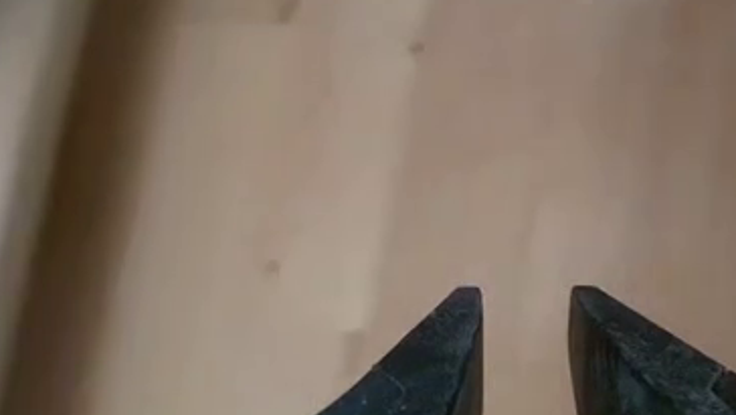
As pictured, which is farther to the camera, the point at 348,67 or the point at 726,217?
the point at 348,67

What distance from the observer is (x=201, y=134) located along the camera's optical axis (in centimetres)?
23.5

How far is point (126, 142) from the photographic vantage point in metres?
0.246

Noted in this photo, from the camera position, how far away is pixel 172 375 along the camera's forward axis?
22.3 cm

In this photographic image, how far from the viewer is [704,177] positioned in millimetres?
170

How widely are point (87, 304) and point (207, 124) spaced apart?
74mm

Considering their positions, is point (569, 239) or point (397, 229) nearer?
point (569, 239)

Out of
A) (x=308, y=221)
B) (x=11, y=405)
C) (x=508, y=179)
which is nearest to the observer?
(x=508, y=179)

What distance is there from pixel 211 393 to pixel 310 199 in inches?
2.72

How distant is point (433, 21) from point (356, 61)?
28mm

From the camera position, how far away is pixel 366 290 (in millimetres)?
203

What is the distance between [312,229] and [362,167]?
0.084 ft

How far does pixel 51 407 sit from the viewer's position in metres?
0.238

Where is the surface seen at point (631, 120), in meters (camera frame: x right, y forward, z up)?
(0.076, 0.180, 0.025)

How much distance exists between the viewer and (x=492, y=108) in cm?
19.7

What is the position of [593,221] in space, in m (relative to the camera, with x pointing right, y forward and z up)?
(0.064, 0.180, -0.004)

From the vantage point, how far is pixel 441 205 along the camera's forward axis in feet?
0.650

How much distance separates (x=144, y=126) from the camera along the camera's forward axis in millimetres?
244

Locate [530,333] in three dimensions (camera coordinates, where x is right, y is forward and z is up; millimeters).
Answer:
(46, 182, -36)

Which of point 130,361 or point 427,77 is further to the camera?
point 130,361

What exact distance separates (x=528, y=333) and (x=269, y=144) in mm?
104

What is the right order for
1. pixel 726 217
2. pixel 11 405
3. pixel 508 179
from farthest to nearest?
pixel 11 405
pixel 508 179
pixel 726 217
